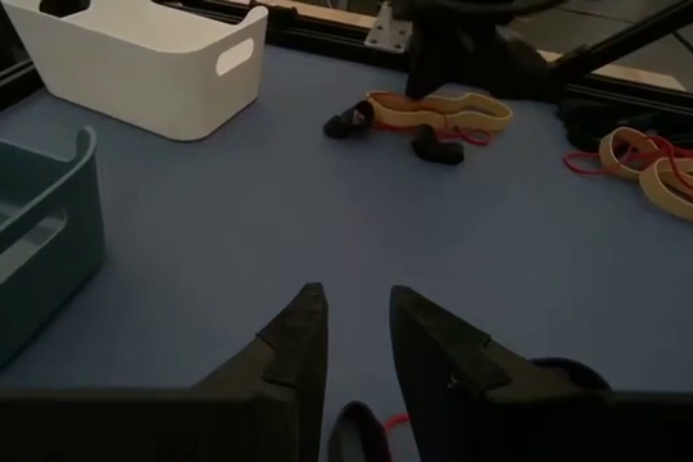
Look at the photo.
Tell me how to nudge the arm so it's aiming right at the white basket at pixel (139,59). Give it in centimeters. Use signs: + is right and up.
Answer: [-14.8, 7.3]
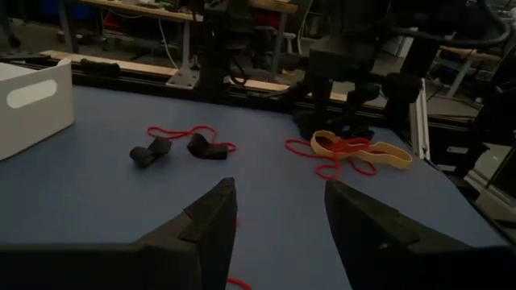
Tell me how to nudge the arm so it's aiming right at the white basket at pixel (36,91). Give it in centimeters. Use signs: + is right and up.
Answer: [-25.0, 1.7]
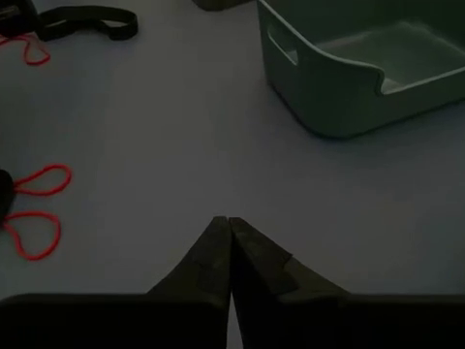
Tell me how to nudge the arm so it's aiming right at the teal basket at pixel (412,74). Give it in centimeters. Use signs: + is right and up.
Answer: [18.1, 4.3]
